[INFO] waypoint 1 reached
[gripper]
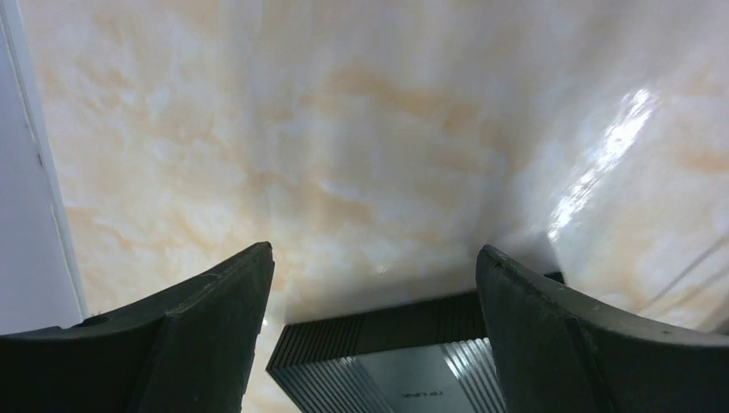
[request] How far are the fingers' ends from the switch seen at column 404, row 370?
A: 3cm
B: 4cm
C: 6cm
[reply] C
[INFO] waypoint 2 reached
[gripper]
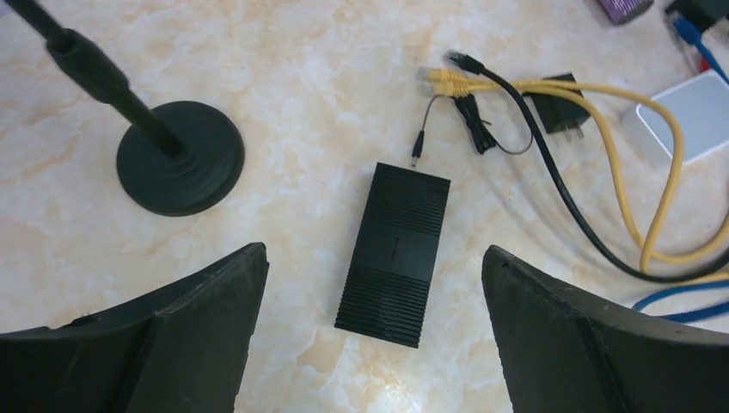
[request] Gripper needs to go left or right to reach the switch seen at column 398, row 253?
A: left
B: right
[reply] B
